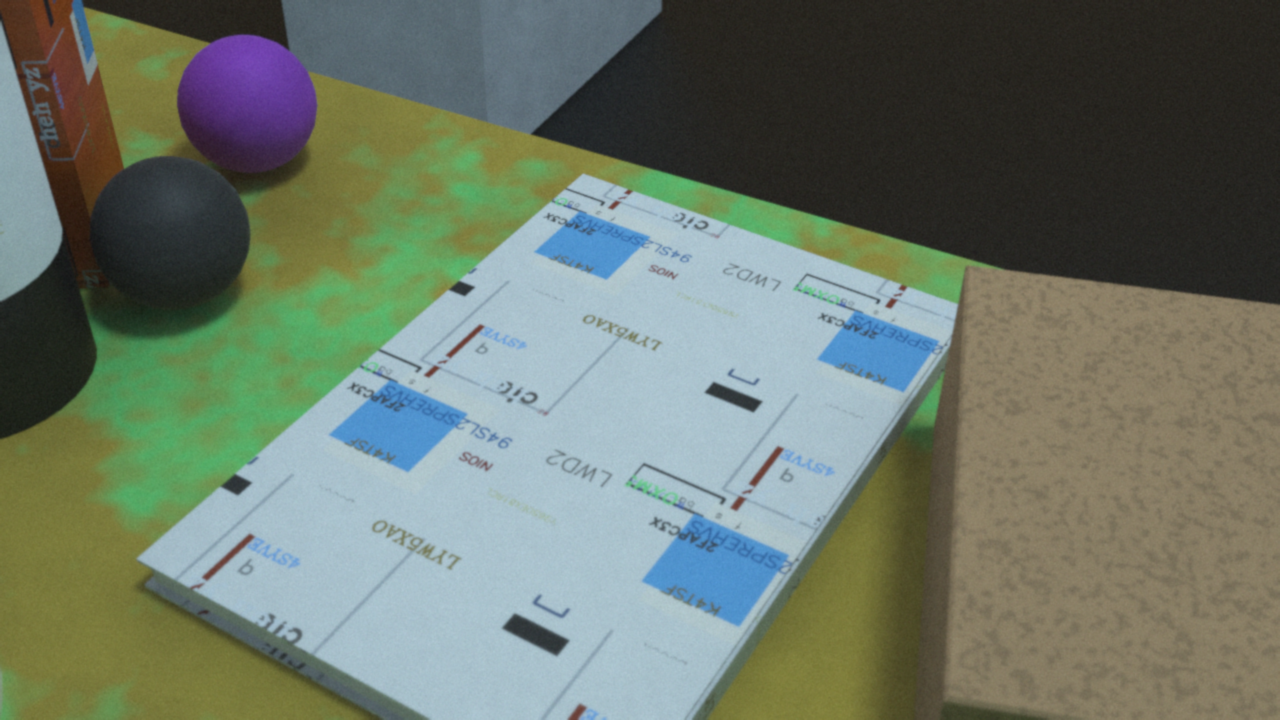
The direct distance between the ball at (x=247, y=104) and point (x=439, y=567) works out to 18cm.
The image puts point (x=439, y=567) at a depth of 33cm.
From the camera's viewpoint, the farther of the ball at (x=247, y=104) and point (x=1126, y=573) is the ball at (x=247, y=104).
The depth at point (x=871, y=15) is 196cm.
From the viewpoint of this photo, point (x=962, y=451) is 30cm away.
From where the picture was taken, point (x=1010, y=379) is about 32cm away.
